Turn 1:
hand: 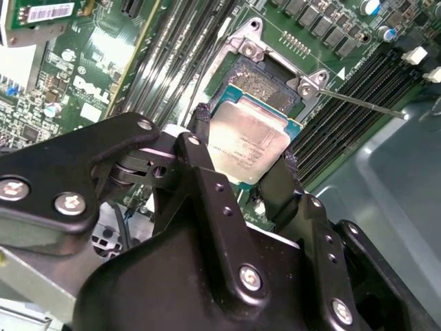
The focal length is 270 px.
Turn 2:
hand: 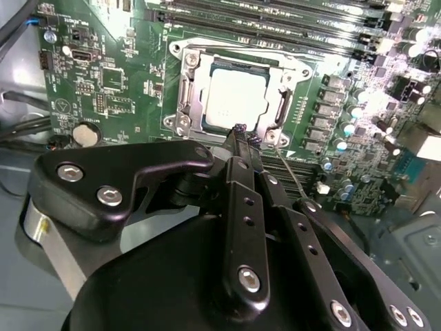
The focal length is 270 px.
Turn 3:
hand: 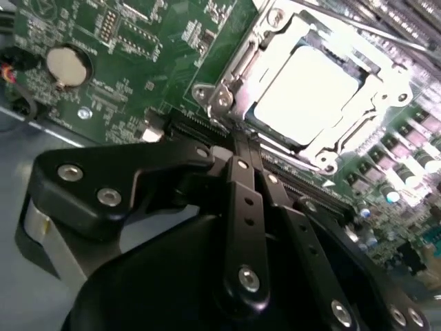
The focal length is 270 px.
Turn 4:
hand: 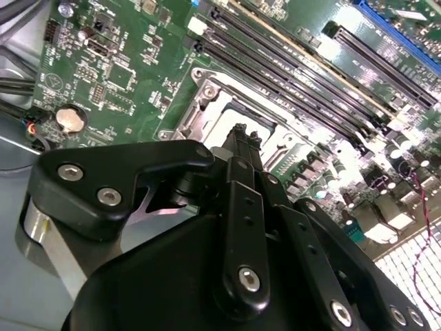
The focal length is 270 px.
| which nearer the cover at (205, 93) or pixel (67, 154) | pixel (67, 154) |
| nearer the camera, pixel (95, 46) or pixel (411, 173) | pixel (95, 46) |
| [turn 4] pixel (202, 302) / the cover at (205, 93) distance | 14.8 centimetres |
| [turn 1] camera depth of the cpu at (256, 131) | 14.0 centimetres |
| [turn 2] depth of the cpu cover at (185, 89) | 19.9 centimetres |
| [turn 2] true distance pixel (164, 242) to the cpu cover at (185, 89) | 14.9 centimetres |
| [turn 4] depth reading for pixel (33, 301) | 14.9 centimetres |
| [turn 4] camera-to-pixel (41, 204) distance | 7.0 centimetres |
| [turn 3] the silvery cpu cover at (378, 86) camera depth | 13.8 centimetres |
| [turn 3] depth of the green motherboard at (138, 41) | 13.6 centimetres |
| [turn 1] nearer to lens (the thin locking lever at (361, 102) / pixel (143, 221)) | the thin locking lever at (361, 102) |
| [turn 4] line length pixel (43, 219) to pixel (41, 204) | 0.5 centimetres |
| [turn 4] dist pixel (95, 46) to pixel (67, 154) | 11.4 centimetres |
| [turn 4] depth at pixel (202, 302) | 6.1 centimetres |
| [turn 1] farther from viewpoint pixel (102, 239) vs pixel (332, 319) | pixel (102, 239) |
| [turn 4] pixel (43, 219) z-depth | 7.2 centimetres |
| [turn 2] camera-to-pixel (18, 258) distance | 16.5 centimetres |
